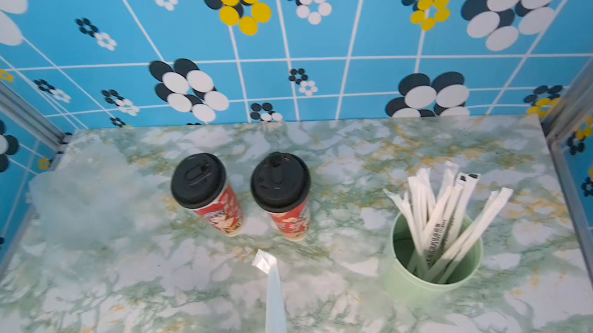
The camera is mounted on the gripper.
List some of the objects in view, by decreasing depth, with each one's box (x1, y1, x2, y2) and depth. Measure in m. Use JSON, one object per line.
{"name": "clear plastic bag", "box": [29, 144, 166, 249], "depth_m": 0.696}
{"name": "red paper coffee cup", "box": [171, 153, 243, 236], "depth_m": 0.451}
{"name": "red paper coffee cup", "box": [251, 152, 311, 240], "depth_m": 0.423}
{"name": "white wrapped straw", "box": [423, 188, 512, 283], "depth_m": 0.389}
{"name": "white wrapped straw", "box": [422, 187, 452, 264], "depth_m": 0.388}
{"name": "white wrapped straw", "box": [425, 185, 463, 265], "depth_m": 0.382}
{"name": "white wrapped straw", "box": [408, 177, 426, 273], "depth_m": 0.360}
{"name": "white wrapped straw", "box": [437, 161, 459, 200], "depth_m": 0.343}
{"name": "white wrapped straw", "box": [442, 174, 480, 251], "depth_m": 0.330}

